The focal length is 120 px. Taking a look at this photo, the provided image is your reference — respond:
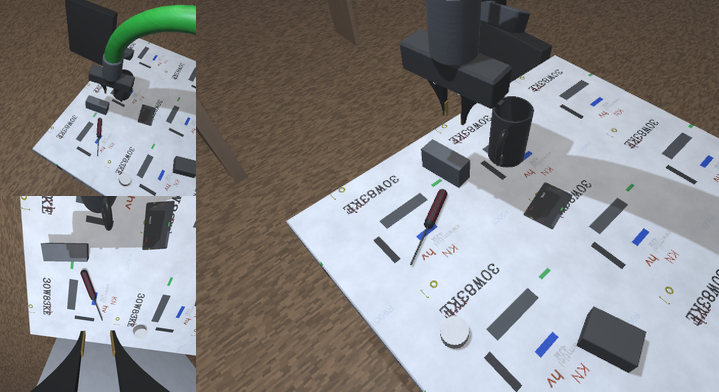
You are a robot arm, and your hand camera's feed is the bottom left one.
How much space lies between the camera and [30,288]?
0.30 m

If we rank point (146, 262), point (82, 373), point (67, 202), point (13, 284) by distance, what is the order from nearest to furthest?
point (67, 202)
point (146, 262)
point (82, 373)
point (13, 284)

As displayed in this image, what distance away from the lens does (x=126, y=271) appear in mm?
284

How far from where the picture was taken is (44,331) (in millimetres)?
361

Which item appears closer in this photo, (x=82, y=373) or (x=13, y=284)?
(x=82, y=373)

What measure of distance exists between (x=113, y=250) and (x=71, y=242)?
93 mm

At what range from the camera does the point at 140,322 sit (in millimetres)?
347

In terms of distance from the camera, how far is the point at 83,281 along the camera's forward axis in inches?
11.16

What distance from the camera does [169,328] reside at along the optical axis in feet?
1.17

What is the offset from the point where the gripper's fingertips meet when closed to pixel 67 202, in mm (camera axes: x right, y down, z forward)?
(-58, -213, 116)

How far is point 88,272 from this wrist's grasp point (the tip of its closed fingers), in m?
0.20

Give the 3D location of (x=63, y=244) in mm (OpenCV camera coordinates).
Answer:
(-62, -91, 217)

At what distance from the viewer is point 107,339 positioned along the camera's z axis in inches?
14.73

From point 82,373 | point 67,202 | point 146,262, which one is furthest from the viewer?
point 82,373

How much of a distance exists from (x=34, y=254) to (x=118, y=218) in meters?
0.20

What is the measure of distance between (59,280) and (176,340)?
0.40 m

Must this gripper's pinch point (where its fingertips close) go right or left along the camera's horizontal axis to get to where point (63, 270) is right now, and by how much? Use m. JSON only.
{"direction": "left", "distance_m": 0.082}

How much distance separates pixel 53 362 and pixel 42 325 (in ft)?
1.39

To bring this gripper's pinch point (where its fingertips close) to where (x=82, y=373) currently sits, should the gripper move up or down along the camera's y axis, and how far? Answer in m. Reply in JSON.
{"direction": "down", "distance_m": 0.383}

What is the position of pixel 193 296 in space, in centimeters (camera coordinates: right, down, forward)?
(25.1, 0.8, 31.3)

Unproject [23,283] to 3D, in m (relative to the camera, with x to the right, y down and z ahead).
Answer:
(-0.800, -0.114, 1.277)

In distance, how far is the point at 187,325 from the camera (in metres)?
0.35

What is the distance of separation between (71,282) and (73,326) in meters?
0.14

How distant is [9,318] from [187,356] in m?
2.50

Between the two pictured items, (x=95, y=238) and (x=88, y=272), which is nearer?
(x=95, y=238)

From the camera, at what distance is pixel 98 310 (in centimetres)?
31.8

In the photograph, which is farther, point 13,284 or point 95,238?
point 13,284
